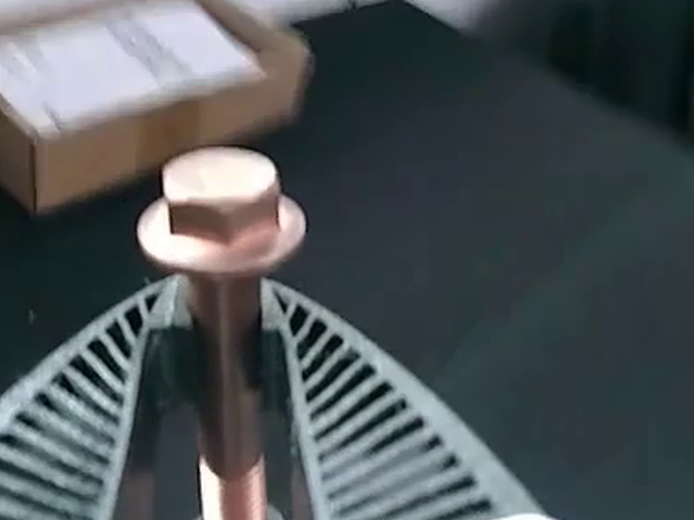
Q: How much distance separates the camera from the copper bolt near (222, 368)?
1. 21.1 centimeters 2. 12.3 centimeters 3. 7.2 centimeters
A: 2
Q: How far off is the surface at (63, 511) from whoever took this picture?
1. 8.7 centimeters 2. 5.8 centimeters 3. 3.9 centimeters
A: 1
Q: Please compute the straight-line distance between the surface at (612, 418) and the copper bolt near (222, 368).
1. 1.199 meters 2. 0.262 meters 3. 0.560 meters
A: 2
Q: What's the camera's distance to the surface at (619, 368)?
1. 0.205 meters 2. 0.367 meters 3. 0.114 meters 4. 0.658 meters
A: 2
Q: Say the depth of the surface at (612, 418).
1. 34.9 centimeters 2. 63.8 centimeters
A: 1
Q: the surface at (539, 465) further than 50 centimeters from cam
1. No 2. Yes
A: 1
